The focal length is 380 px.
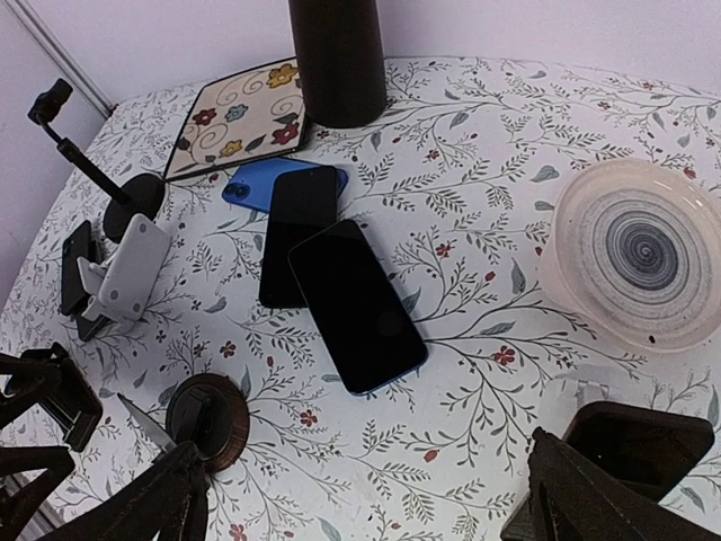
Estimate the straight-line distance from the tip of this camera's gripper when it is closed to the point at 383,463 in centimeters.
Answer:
19.5

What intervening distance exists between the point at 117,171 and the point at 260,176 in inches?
12.93

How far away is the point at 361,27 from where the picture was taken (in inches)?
12.42

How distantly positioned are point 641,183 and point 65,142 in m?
0.626

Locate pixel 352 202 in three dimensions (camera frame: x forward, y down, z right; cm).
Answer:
(37.9, -6.6, -0.9)

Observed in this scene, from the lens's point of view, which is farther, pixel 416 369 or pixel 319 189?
pixel 319 189

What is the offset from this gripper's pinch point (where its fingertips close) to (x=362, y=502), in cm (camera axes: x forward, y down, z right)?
(15.9, 12.3, -0.1)

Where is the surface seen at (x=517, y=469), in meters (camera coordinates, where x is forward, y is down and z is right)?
(0.236, 0.145, 0.113)

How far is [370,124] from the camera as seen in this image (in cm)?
42.5

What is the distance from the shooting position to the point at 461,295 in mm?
307

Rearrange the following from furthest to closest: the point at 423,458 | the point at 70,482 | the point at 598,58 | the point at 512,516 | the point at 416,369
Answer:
1. the point at 598,58
2. the point at 70,482
3. the point at 416,369
4. the point at 423,458
5. the point at 512,516

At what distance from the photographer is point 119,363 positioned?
1.204 feet

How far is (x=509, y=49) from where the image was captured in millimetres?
414

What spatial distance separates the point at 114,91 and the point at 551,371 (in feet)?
3.047

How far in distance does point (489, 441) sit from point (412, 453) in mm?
57

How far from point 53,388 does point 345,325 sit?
243mm

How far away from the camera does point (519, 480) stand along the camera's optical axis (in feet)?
0.759

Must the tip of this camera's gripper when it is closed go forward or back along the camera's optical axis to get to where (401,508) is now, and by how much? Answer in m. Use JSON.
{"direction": "forward", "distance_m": 0.150}

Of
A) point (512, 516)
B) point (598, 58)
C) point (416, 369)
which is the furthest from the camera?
point (598, 58)

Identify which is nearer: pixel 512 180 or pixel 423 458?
pixel 423 458

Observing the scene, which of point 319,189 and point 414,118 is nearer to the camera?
point 319,189

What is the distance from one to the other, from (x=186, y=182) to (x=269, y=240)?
197 mm

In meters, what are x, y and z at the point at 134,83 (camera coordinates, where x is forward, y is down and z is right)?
(0.638, -0.382, -0.470)

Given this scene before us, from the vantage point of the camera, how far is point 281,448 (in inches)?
11.27

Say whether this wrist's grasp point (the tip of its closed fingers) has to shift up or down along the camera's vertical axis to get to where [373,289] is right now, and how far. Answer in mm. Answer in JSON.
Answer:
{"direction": "up", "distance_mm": 35}

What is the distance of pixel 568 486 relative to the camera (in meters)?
0.071

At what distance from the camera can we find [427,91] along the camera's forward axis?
43.0 centimetres
